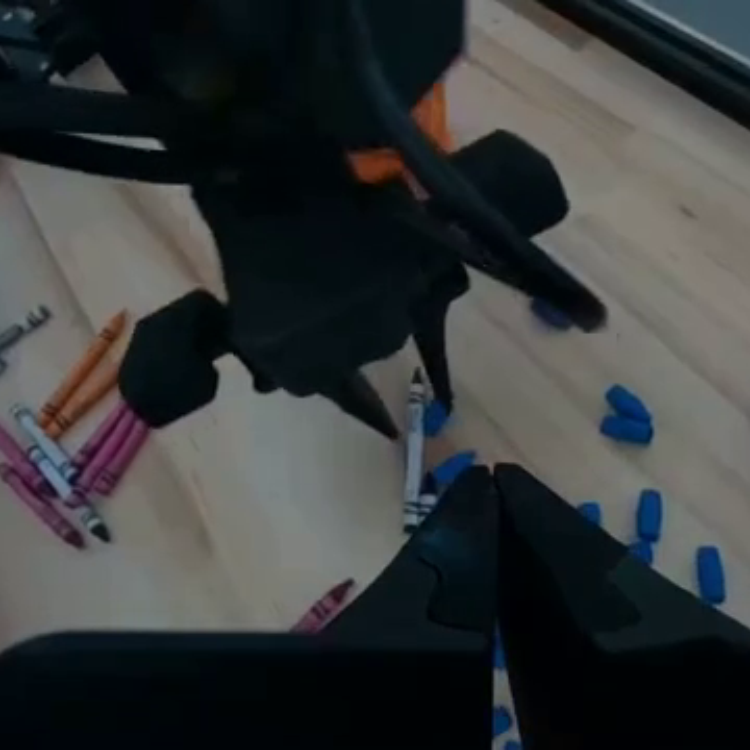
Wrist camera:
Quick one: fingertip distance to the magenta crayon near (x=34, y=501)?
Approx. 39.4 centimetres.
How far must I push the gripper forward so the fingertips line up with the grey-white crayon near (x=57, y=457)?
Approx. 27.8 centimetres.
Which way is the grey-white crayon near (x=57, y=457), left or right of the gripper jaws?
Left.
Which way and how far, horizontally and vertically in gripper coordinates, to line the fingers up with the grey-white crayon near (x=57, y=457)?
Left by 23.7 centimetres, down by 13.7 centimetres.
